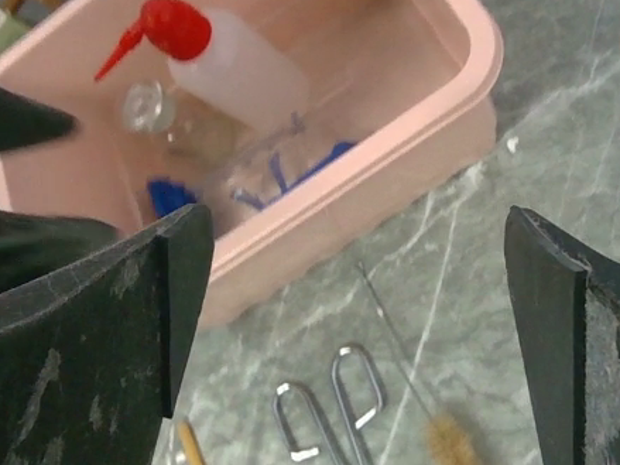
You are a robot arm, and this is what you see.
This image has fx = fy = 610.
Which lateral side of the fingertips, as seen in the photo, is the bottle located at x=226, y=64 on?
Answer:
left
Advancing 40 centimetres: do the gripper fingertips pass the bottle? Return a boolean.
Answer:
true
